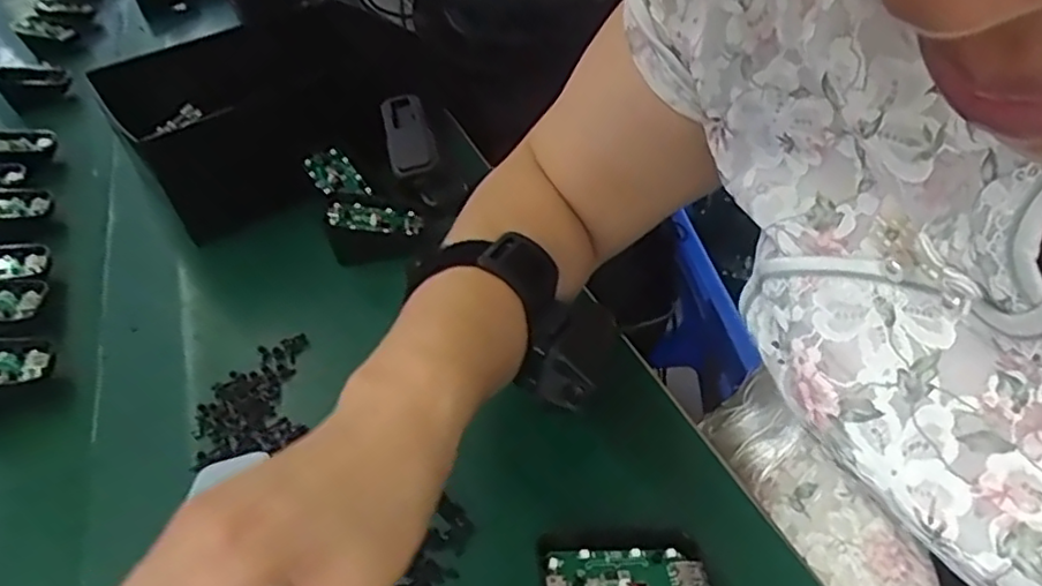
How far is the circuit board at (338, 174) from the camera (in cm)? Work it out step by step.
Edge pixels: (330, 147), (366, 196)
True size ≈ 4.7 cm
Apparent size = √((366 − 330)² + (196 − 147)²) = 61 px
Focal length ≈ 700 px
Depth = focal length × true size / apparent size = 700 × 4.7 / 61 = 53.9 cm
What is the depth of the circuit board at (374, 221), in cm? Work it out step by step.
Edge pixels: (325, 213), (422, 224)
True size ≈ 7.1 cm
Apparent size = √((422 − 325)² + (224 − 213)²) = 98 px
Depth = focal length × true size / apparent size = 700 × 7.1 / 98 = 50.7 cm
